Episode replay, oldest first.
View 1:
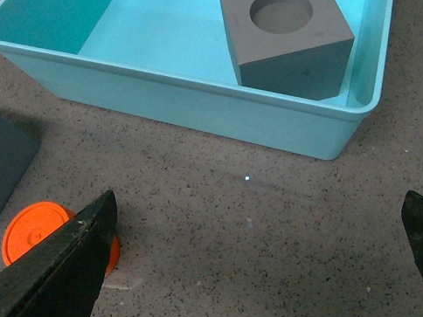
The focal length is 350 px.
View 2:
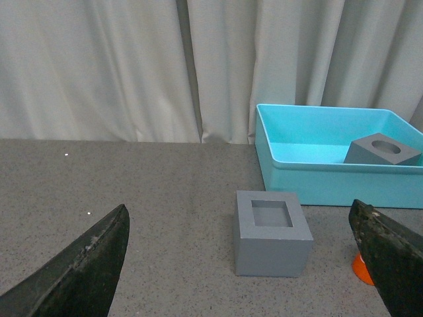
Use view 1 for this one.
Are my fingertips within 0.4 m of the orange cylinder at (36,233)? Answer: Yes
